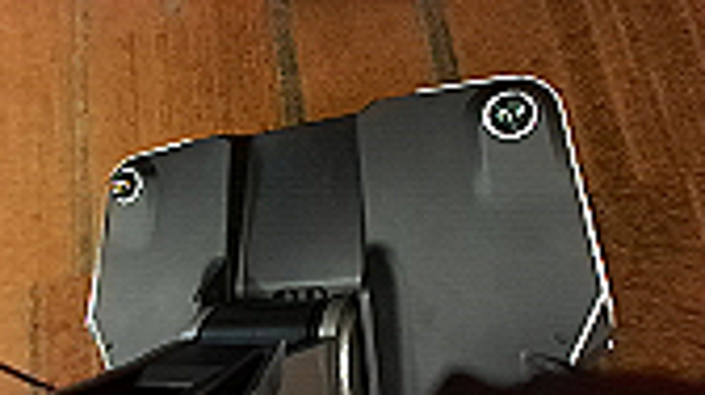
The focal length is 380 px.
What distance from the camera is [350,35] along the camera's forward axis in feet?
2.63

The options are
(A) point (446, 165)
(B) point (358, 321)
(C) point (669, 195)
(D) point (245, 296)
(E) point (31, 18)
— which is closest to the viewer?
(B) point (358, 321)

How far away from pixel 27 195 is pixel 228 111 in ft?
2.23

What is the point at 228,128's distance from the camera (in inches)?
34.09

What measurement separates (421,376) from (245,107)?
2.249ft

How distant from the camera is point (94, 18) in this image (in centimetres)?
106.5

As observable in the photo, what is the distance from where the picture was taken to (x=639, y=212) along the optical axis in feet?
2.01

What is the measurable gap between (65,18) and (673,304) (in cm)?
158.8

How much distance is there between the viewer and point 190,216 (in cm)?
53.4

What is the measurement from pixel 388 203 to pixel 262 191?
192 millimetres

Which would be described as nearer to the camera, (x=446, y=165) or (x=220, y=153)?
(x=446, y=165)

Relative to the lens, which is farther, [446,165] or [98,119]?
[98,119]

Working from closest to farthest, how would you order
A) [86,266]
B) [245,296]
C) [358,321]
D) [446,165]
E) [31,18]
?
[358,321] < [446,165] < [245,296] < [86,266] < [31,18]

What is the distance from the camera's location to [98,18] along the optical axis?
105.9 cm

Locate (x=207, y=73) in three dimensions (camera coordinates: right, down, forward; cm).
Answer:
(-34.4, -29.6, 90.5)

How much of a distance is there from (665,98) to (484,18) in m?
0.33

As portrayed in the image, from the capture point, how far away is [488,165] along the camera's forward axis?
0.41m

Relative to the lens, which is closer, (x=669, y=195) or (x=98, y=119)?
(x=669, y=195)

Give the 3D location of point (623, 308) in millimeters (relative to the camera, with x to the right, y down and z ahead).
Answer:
(430, 177, 600)

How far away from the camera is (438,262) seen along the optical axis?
1.323 ft

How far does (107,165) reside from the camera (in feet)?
3.20

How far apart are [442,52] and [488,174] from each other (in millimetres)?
424

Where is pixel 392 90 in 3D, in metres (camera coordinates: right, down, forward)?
(0.081, -0.214, 0.759)
